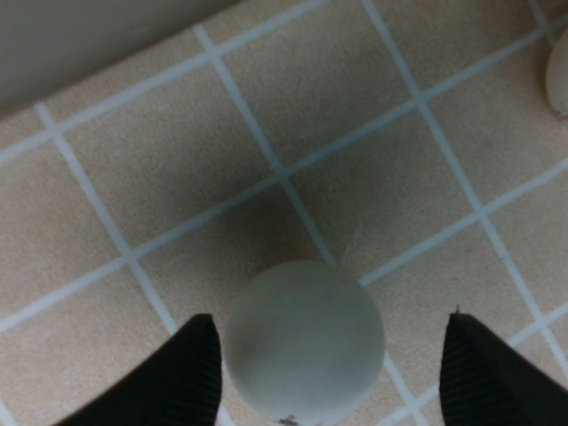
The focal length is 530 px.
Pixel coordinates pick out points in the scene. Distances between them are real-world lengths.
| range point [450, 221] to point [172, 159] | 8.3 centimetres |
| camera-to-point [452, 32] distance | 16.0 centimetres |
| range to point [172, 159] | 15.1 centimetres |
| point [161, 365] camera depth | 9.2 centimetres |
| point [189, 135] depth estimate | 15.1 centimetres |
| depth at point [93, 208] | 14.8 centimetres |
